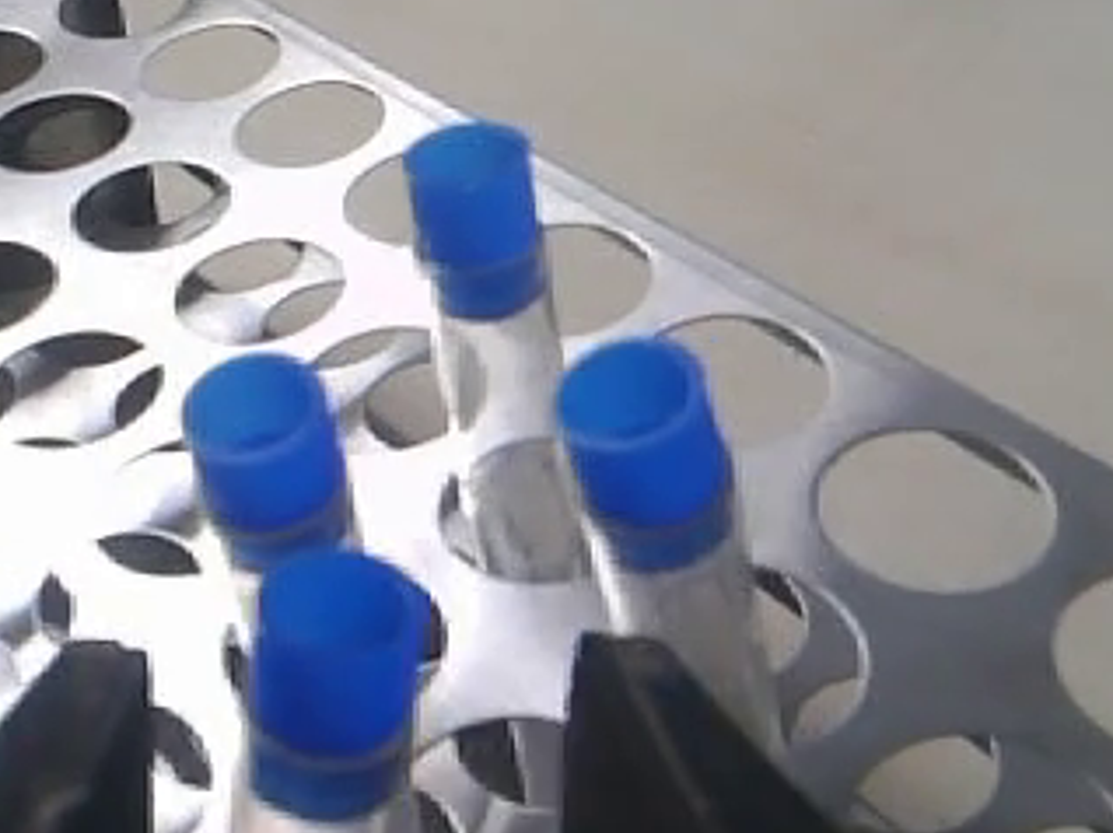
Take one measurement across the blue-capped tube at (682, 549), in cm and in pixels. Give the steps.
Physical size ≈ 1.1 cm
Edge pixels: (595, 570), (741, 536)
Apparent size = √((741 - 595)² + (570 - 536)²) = 150 px
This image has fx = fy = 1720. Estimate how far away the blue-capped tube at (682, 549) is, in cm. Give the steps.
Distance from the camera = focal length · physical size / apparent size = 1720 · 1.1 / 150 = 12.6 cm
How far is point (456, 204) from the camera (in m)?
0.152
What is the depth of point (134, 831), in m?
0.107
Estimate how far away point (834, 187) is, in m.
0.358
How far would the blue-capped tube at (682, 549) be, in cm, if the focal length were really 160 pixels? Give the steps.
Distance from the camera = focal length · physical size / apparent size = 160 · 1.1 / 150 = 1.2 cm
